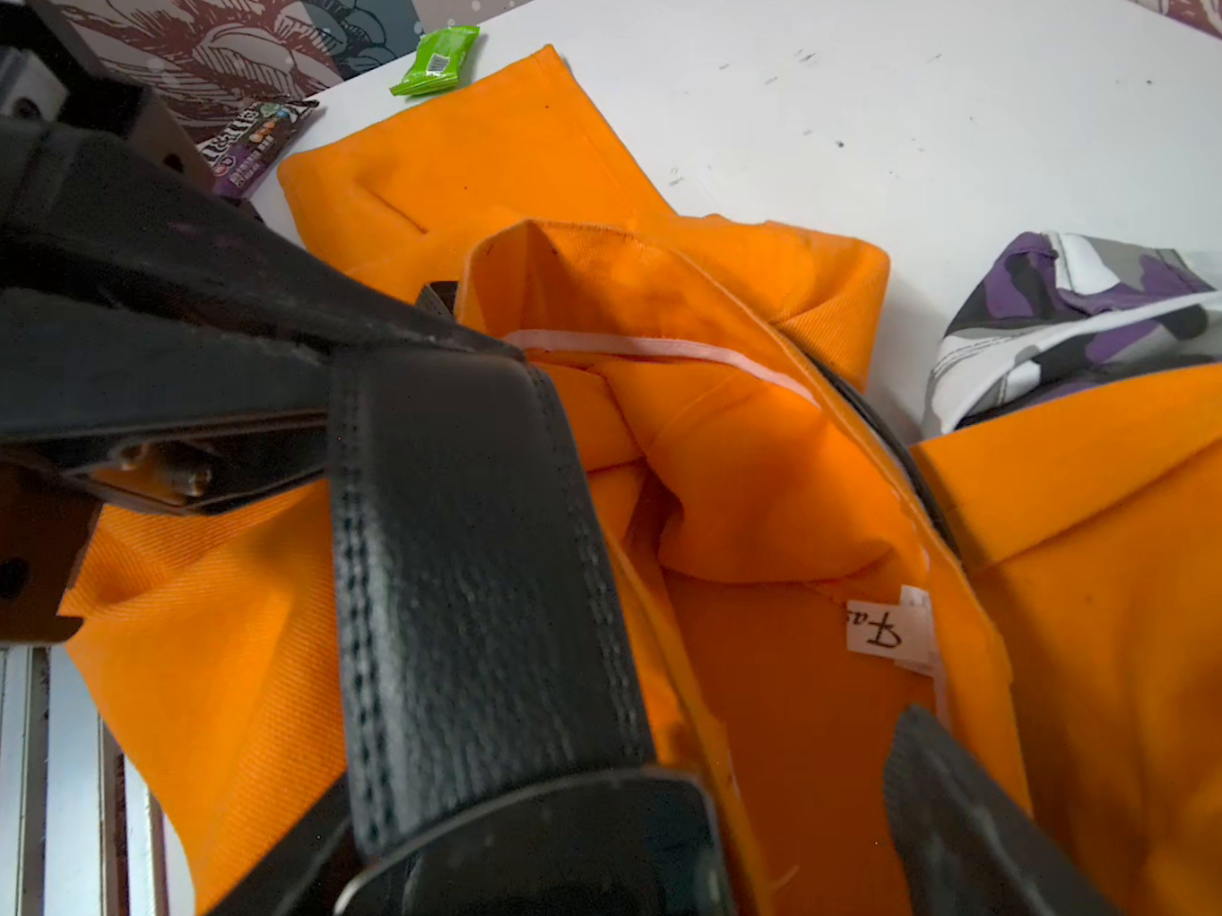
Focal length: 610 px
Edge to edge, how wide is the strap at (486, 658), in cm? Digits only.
3.3

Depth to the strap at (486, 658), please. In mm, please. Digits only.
70

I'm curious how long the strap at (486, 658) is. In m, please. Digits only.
0.063

